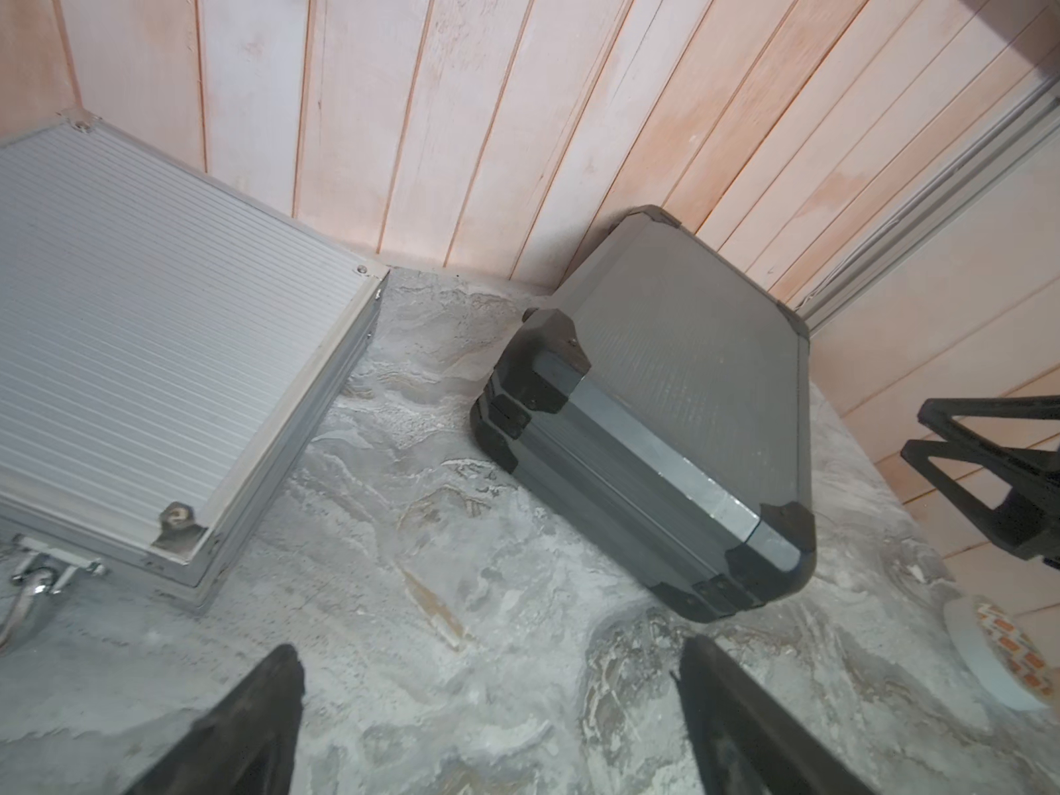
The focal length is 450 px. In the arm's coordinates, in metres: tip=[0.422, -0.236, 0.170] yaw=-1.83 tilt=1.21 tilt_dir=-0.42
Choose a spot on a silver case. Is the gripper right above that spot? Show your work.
Silver case: at (96, 330)
Spot straight below the gripper: (363, 744)
Error right in the picture ≈ -0.154 m
Error up in the picture ≈ 0.131 m
Picture right, in the arm's axes = (cos(yaw), sin(yaw)) = (cos(-1.83), sin(-1.83)) = (-0.256, -0.967)
Picture up, in the arm's axes = (-sin(yaw), cos(yaw)) = (0.967, -0.256)
Move = error right × picture right + error up × picture up = -0.154 × (-0.256, -0.967) + 0.131 × (0.967, -0.256) = (0.166, 0.115) m
Goal = tip + move = (0.422, -0.236) + (0.166, 0.115) = (0.588, -0.121) m
Length of the move = √(0.166² + 0.115²) = 0.202 m
Lined up (within 0.02 m)? 0.202 ≥ 0.02, so no
